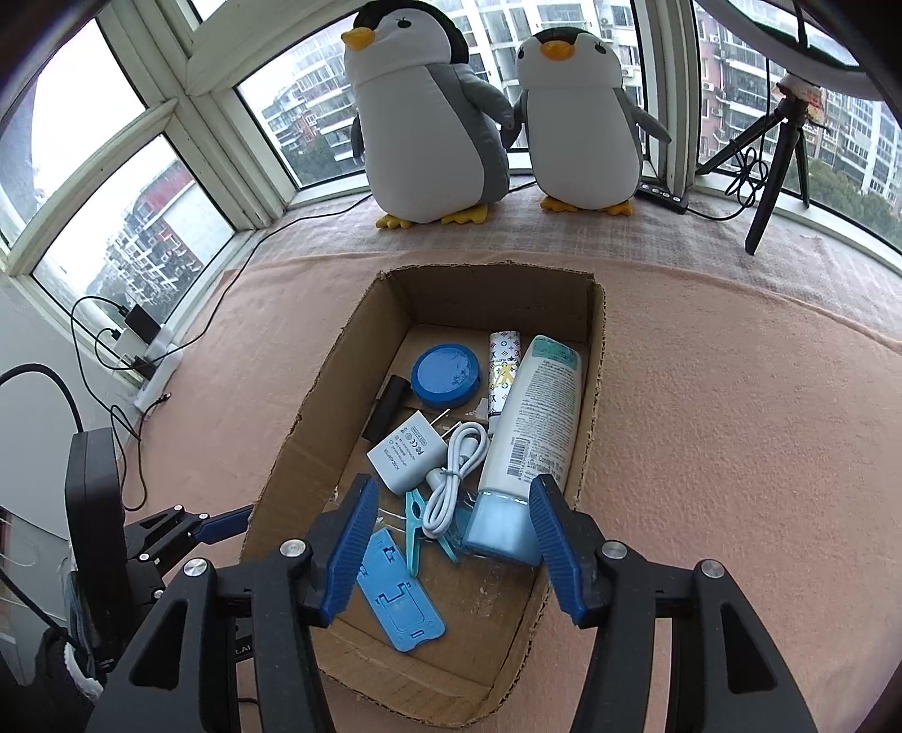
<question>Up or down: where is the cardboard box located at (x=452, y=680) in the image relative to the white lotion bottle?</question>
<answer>Down</answer>
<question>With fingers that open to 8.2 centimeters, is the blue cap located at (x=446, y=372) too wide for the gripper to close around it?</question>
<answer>No</answer>
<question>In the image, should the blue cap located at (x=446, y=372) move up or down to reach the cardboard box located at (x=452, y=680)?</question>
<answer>Down</answer>
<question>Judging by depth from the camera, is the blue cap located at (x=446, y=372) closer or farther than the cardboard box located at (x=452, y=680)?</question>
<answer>Farther</answer>
